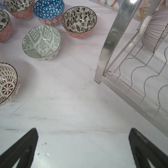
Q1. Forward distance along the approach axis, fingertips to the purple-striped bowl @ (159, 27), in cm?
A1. Counting only the direction the gripper points, the purple-striped bowl @ (159, 27) is ahead of the jaw tips by 17.7 cm.

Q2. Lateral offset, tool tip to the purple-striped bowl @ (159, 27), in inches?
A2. Laterally, the purple-striped bowl @ (159, 27) lies away from the gripper tips by 7.1 in to the right.

